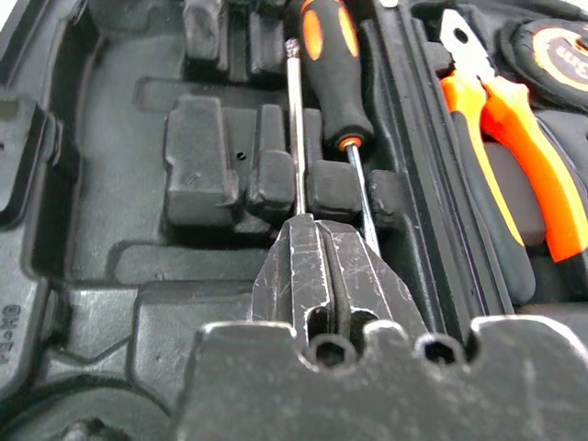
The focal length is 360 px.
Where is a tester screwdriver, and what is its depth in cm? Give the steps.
Pixel: (329, 45)
Edge pixels: (324, 130), (370, 123)
Size in pixels = sqrt((370 - 324)**2 + (130 - 123)**2) = 47 px
Physical size ~ 1.8 cm
Depth = focal length * physical size / size in pixels = 360 * 1.8 / 47 = 13.8 cm
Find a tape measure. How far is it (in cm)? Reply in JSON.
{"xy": [546, 50], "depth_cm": 17.9}
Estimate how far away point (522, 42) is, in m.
0.178
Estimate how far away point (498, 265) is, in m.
0.118
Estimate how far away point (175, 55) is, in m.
0.156
